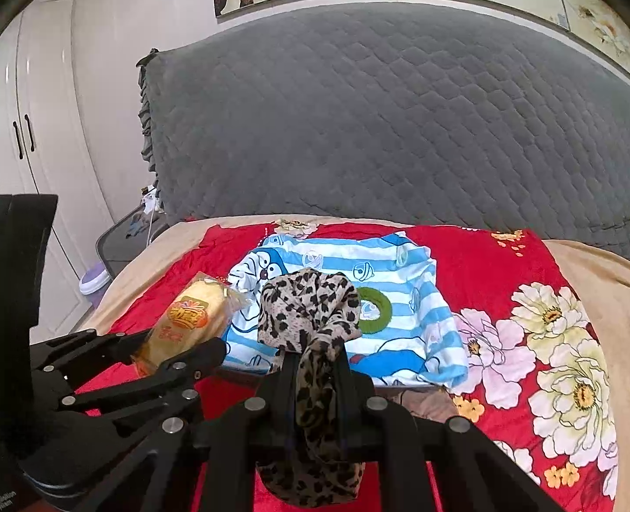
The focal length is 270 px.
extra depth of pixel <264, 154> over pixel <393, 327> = 30.5 centimeters
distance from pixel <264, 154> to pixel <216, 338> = 59.2 centimeters
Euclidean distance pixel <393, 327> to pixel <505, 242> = 32.4 centimeters
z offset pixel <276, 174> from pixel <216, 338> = 51.4 centimeters
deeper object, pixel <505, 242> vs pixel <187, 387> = pixel <505, 242>
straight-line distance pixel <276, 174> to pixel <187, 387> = 62.8 centimeters
